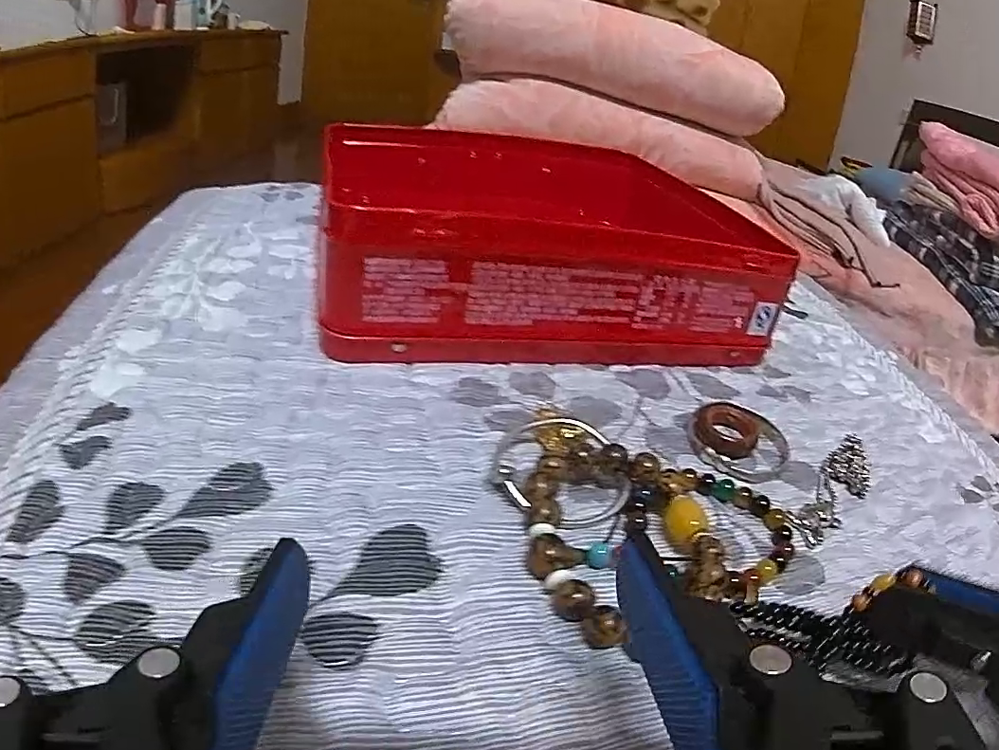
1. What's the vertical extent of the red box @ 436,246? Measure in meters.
around 0.066m
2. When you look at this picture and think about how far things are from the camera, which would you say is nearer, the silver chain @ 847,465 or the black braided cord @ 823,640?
the black braided cord
